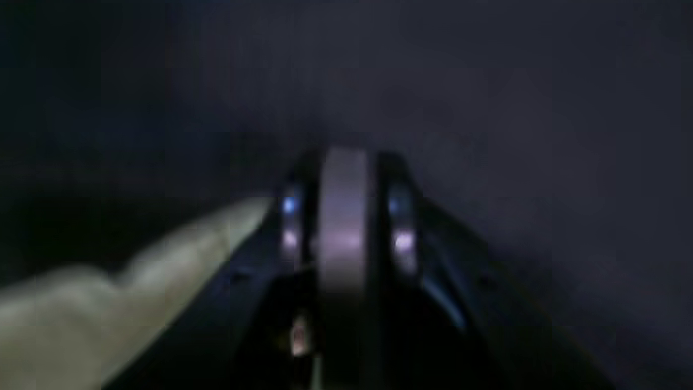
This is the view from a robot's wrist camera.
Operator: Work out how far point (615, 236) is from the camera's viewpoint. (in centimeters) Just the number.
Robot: 15.6
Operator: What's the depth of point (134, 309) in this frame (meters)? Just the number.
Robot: 0.147
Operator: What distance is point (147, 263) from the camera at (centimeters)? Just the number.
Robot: 14.8
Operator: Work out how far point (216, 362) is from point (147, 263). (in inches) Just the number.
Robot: 3.6
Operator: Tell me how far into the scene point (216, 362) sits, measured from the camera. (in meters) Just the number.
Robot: 0.064
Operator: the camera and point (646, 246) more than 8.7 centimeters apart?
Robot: yes
